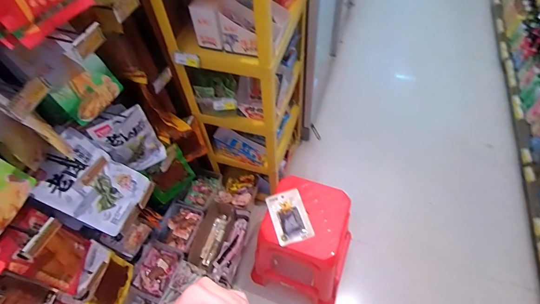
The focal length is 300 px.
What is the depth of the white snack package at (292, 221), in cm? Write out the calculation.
Edges: (281, 192), (297, 242)
Actual span: about 19.3 cm
Apparent span = sqrt((297 - 281)^2 + (242 - 192)^2) = 52 px
Distance from the camera = focal length * actual span / apparent span = 300 * 19.3 / 52 = 111.3 cm
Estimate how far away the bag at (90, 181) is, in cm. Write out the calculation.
Edges: (45, 157), (131, 213)
Actual span: about 29.9 cm
Apparent span = sqrt((131 - 45)^2 + (213 - 157)^2) = 103 px
Distance from the camera = focal length * actual span / apparent span = 300 * 29.9 / 103 = 87.1 cm
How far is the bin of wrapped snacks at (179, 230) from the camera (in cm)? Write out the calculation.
Edges: (188, 206), (169, 246)
Actual span: about 20.4 cm
Apparent span = sqrt((188 - 169)^2 + (246 - 206)^2) = 44 px
Distance from the camera = focal length * actual span / apparent span = 300 * 20.4 / 44 = 139.1 cm
